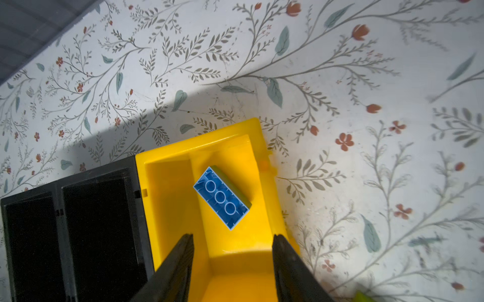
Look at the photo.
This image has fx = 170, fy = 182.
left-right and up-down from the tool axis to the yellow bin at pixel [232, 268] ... 0 in to the left / 5 in down
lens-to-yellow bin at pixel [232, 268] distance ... 8 in
